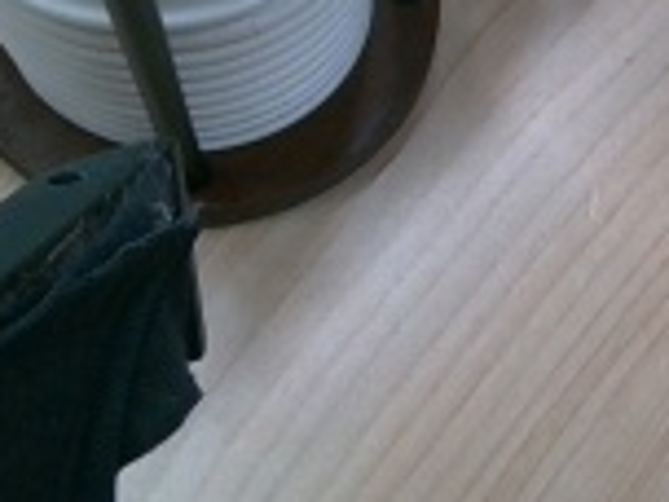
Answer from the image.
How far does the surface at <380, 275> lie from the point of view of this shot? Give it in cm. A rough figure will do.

It's roughly 21 centimeters from the lens.

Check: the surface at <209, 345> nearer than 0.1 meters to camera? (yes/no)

no

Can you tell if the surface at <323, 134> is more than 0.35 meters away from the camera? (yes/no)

no

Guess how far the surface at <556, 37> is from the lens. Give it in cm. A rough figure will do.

Its depth is about 23 centimeters.

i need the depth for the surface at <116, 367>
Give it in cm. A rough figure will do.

Close to 8 centimeters.

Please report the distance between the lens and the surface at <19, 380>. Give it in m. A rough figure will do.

It's about 0.07 meters away.

